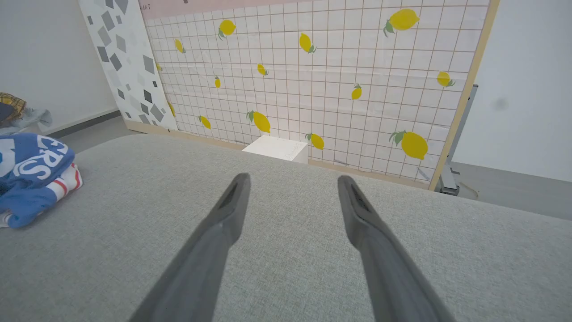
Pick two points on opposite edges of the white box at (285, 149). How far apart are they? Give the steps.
Physical size ≈ 23.5 cm
Edge pixels: (251, 143), (307, 153)
Size in the image = √((307 − 251)² + (153 − 143)²) = 57 px
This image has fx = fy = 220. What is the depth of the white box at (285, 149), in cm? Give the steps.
Depth = focal length × physical size ÷ size in the image = 220 × 23.5 ÷ 57 = 90.7 cm
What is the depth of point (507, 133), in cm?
72.2
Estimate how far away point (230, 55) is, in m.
0.857
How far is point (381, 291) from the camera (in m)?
0.063
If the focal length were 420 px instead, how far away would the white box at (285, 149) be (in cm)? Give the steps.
Depth = focal length × physical size ÷ size in the image = 420 × 23.5 ÷ 57 = 173.2 cm
